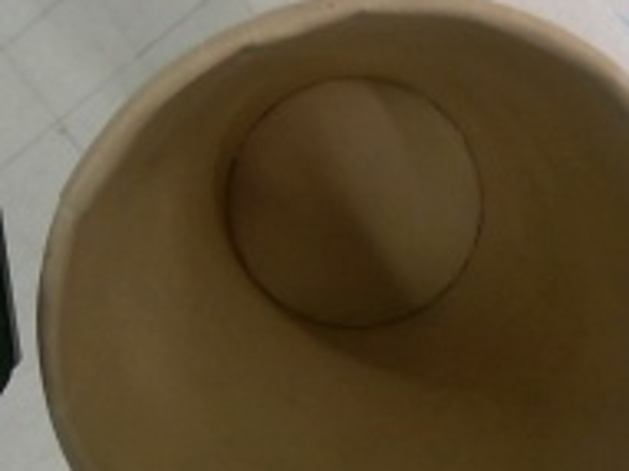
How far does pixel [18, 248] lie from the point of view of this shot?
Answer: 15.5 cm
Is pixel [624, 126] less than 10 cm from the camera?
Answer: yes
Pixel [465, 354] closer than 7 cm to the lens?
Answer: no
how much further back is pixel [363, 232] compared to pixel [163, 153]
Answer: 5.7 cm
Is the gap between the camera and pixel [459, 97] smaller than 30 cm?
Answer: yes
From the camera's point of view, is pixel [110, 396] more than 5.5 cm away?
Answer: yes
